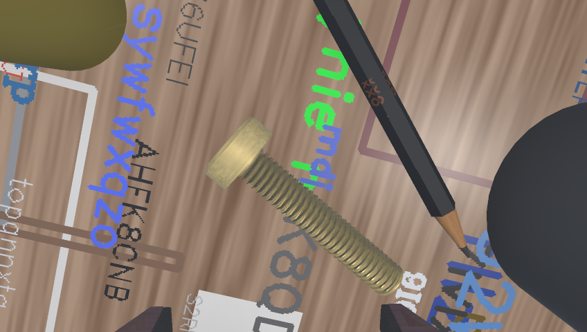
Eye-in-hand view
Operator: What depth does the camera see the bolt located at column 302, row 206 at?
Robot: about 11.7 cm
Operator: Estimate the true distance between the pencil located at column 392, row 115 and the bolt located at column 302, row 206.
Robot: about 4.0 cm
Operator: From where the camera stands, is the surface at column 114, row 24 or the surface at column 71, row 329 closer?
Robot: the surface at column 114, row 24
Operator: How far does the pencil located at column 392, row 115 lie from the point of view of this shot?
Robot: about 12.1 cm
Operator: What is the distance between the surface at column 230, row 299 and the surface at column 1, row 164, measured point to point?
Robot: about 8.8 cm
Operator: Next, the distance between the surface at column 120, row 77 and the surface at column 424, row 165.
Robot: about 10.2 cm
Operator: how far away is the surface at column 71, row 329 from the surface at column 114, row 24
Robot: about 10.6 cm
